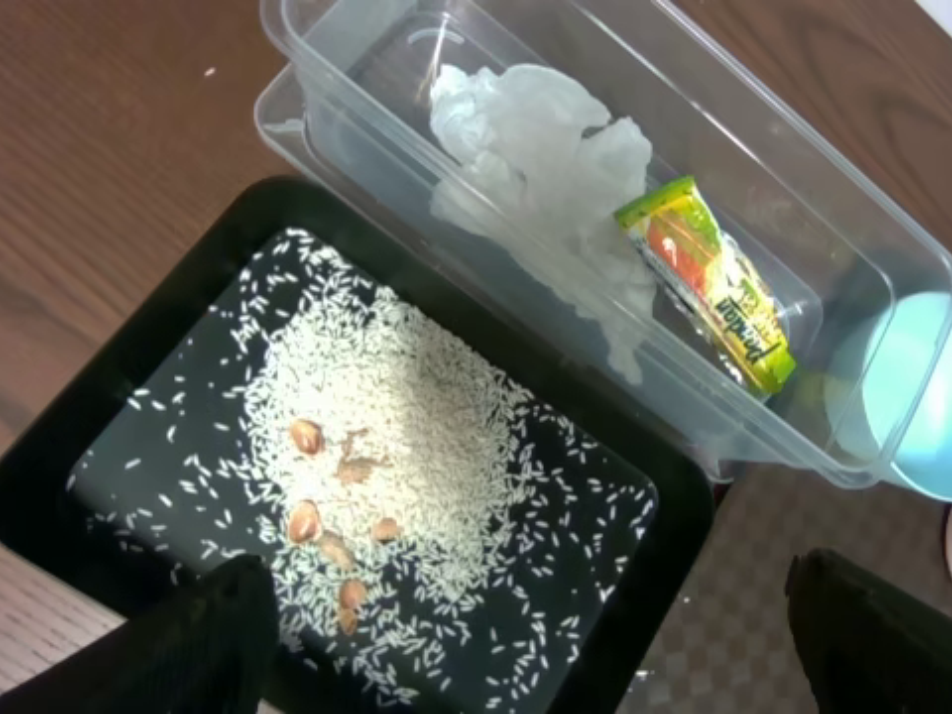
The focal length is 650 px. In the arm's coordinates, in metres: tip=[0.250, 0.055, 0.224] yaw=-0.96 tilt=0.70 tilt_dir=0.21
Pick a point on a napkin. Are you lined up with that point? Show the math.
Napkin: pixel (534, 137)
Where the gripper would land if it went straight down: (378, 510)
Error right in the image ~ 0.068 m
Error up in the image ~ 0.191 m
Image right, in the arm's axes = (cos(yaw), sin(yaw)) = (cos(-0.96), sin(-0.96)) = (0.574, -0.819)
Image up, in the arm's axes = (-sin(yaw), cos(yaw)) = (0.819, 0.574)
Move = error right * image right + error up * image up = 0.068 * (0.574, -0.819) + 0.191 * (0.819, 0.574) = (0.195, 0.054) m
New position = tip + move = (0.250, 0.055) + (0.195, 0.054) = (0.445, 0.109) m
Distance to move = sqrt(0.195**2 + 0.054**2) = 0.202 m
Lined up (within 0.02 m)? 0.202 >= 0.02, so no
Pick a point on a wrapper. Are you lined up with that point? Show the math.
Wrapper: pixel (722, 288)
Where the gripper would land if it went straight down: (378, 510)
Error right in the image ~ 0.183 m
Error up in the image ~ 0.122 m
Image right, in the arm's axes = (cos(yaw), sin(yaw)) = (cos(-0.96), sin(-0.96)) = (0.574, -0.819)
Image up, in the arm's axes = (-sin(yaw), cos(yaw)) = (0.819, 0.574)
Move = error right * image right + error up * image up = 0.183 * (0.574, -0.819) + 0.122 * (0.819, 0.574) = (0.205, -0.080) m
New position = tip + move = (0.250, 0.055) + (0.205, -0.080) = (0.455, -0.025) m
Distance to move = sqrt(0.205**2 + (-0.080)**2) = 0.220 m
Lined up (within 0.02 m)? 0.220 >= 0.02, so no
